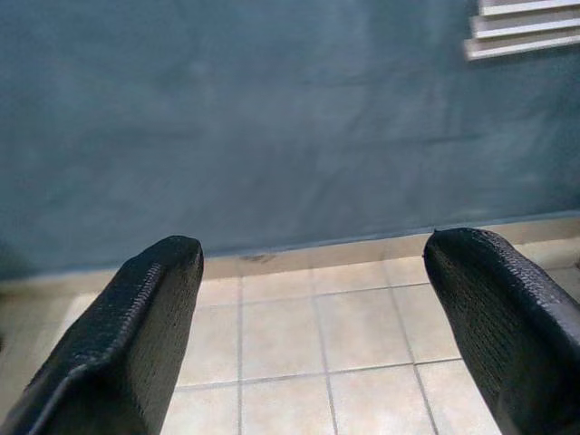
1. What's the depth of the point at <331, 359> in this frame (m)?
about 0.826 metres
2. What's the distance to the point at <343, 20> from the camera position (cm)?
about 49.7 centimetres
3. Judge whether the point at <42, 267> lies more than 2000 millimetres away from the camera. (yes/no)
no
